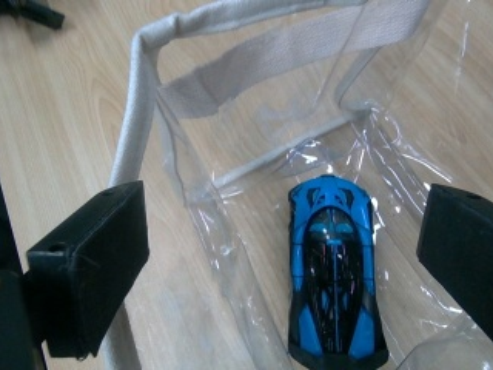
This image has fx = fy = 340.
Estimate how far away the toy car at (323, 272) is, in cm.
25.3
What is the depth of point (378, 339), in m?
0.23
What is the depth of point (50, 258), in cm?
6.1
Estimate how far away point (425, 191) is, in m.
0.29
